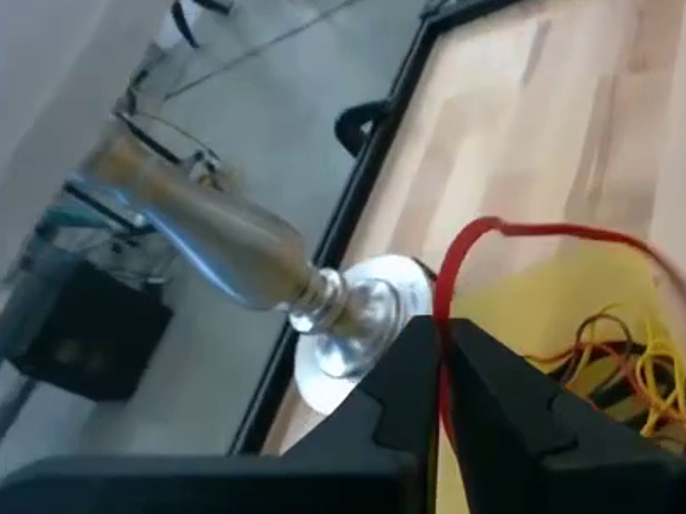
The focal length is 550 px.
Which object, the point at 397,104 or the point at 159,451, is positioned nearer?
the point at 397,104

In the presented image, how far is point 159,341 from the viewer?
2718 millimetres

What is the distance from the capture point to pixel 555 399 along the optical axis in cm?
6.9

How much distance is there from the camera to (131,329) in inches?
104.65

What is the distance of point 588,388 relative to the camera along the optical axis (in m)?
0.275

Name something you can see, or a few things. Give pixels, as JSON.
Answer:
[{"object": "thin red rubber band", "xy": [559, 230]}]

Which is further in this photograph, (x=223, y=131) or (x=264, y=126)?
(x=223, y=131)

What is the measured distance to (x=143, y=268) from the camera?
3.287 meters

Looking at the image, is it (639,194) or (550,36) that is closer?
(639,194)

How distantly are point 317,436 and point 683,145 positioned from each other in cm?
35.3

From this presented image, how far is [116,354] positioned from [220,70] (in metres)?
2.611

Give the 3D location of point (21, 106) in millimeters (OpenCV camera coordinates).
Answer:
(-91, -43, 164)

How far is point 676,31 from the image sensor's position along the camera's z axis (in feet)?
1.239

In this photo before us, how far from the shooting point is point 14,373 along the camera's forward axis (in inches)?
119.17

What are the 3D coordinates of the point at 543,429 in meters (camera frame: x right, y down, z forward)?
(0.023, 0.020, 0.062)

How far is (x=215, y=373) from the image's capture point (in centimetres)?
223.9

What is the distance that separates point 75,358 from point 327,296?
8.051ft

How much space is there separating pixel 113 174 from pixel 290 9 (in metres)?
4.229
